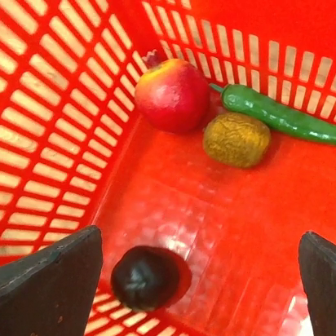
1. For a 30 millimetres opening, is the brown fruit at pixel (235, 138) narrow enough? Write 1 for yes and 0 for no.
0
2. Checking: how far is the brown fruit at pixel (235, 138) from my camera right now, in millimeters? No need to be exact. Don't use digits.
three hundred thirty-five millimetres
